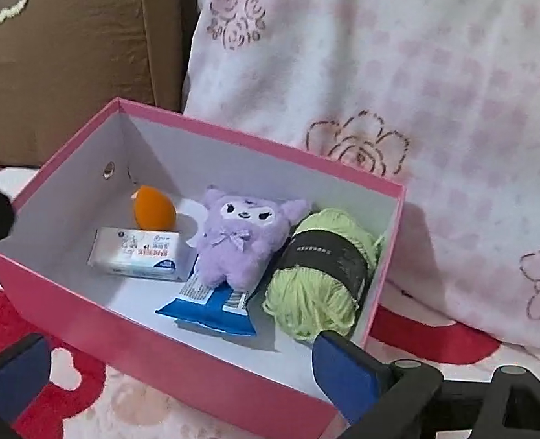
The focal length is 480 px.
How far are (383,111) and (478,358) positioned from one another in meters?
0.24

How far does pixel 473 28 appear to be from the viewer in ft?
1.13

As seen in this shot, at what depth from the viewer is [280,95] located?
0.43 metres

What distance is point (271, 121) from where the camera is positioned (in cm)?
44.6

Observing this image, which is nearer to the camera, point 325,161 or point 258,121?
point 325,161

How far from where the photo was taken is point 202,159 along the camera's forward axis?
1.500 ft

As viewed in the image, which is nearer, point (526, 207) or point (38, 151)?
point (526, 207)

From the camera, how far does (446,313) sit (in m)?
0.43

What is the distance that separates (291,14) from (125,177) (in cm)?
24.9

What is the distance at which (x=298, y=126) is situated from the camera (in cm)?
43.2

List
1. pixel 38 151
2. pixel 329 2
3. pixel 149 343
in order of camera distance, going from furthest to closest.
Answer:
pixel 38 151, pixel 329 2, pixel 149 343

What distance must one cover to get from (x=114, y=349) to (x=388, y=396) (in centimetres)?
29.5

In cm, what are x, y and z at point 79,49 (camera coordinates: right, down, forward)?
(-18.7, -17.5, 43.7)

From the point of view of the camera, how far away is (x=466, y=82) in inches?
14.39

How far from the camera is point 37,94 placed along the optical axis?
46.0 centimetres

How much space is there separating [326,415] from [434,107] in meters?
0.26

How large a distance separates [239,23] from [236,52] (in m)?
0.03

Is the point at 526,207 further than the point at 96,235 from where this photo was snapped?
No

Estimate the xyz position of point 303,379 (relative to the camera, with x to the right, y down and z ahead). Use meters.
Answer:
(0.031, 0.132, 0.383)

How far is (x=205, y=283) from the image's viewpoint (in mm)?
395

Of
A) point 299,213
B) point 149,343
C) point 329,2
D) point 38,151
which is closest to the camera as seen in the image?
point 149,343

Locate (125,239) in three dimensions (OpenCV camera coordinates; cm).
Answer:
(-13.5, 1.9, 43.6)

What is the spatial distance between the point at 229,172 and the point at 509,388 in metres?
0.39
